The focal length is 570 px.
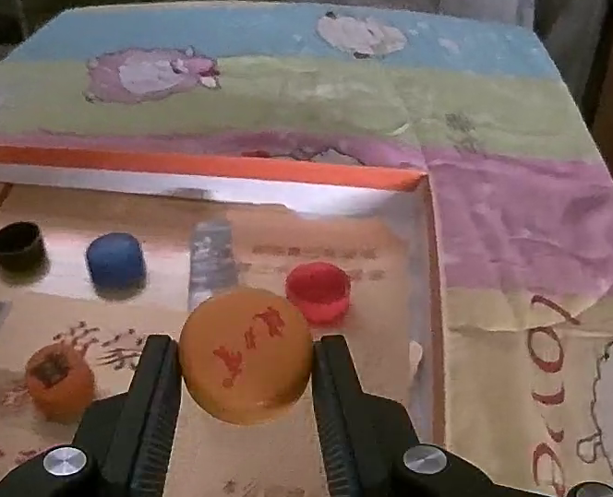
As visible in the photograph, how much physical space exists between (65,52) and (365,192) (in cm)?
36.1

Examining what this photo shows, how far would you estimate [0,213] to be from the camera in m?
0.318

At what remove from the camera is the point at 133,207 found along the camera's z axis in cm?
32.3

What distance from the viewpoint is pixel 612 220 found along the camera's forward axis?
33.0 cm

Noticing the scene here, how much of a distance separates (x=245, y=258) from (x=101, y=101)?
218mm

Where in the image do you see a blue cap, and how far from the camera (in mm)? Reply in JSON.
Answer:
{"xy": [115, 261], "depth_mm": 275}

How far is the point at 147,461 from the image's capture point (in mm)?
81

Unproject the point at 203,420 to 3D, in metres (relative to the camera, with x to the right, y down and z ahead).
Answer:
(-0.042, 0.072, 0.228)

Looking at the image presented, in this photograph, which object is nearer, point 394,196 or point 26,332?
point 26,332

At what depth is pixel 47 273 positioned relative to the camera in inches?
11.15

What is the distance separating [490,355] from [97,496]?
0.721 feet

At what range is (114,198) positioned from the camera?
0.327m

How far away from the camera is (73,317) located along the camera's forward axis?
26.2cm

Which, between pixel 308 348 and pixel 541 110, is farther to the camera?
pixel 541 110

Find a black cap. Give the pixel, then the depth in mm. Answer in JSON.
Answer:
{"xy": [18, 247], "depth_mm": 288}

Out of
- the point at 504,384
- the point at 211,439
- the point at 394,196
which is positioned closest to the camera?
the point at 211,439

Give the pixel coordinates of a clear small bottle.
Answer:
(212, 254)

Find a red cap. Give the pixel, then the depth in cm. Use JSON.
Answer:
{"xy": [318, 293], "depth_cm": 26.2}

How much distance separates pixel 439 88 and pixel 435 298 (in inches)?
9.86

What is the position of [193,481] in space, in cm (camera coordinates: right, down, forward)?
(-4.3, 9.3, 20.9)

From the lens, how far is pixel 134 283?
280 mm
